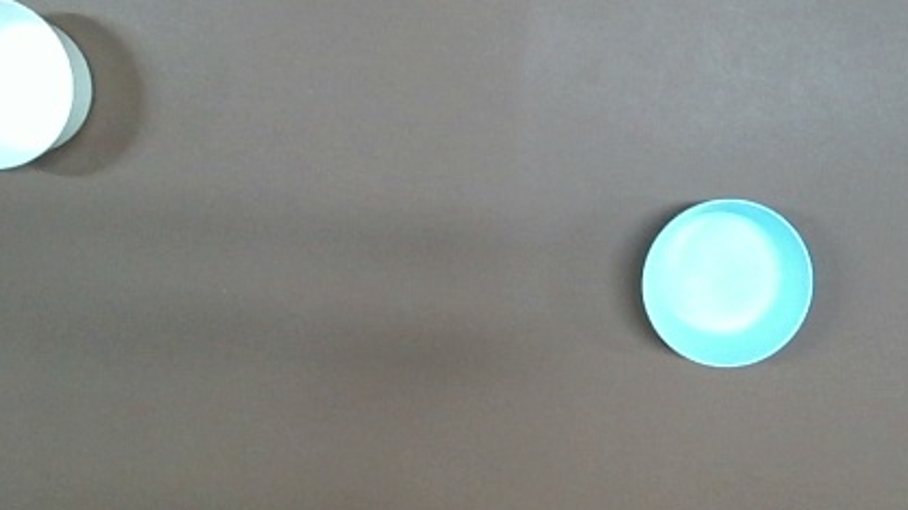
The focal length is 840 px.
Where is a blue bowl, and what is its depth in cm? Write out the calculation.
Pixel: (728, 285)
Endpoints: (641, 284), (813, 284)
Apparent span = 813 - 641 = 172 px
Physical span ~ 12.2 cm
Depth = focal length * physical span / apparent span = 840 * 12.2 / 172 = 59.6 cm
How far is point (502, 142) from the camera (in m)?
0.622
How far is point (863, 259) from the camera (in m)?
0.627
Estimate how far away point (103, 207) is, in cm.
63.3
